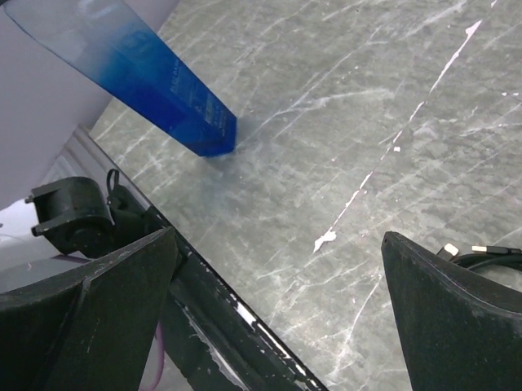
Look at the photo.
- Is the separation between the blue bottle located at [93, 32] and the tool tip below 600 millimetres? Yes or no?
- Yes.
